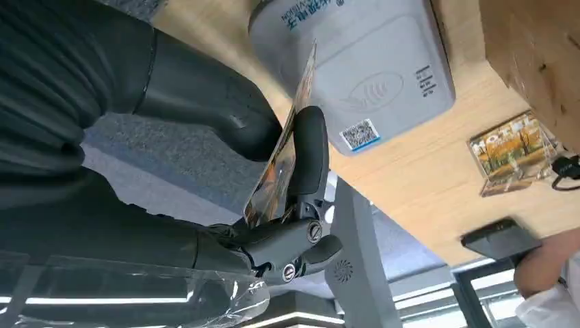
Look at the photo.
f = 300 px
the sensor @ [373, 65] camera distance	16 cm.
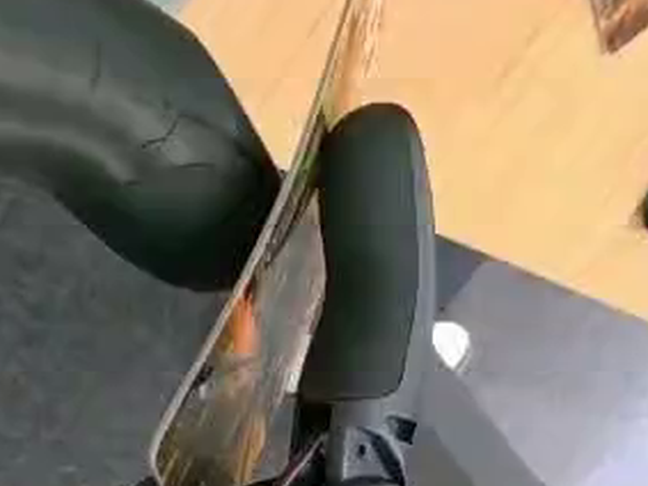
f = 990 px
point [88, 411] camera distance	148 cm.
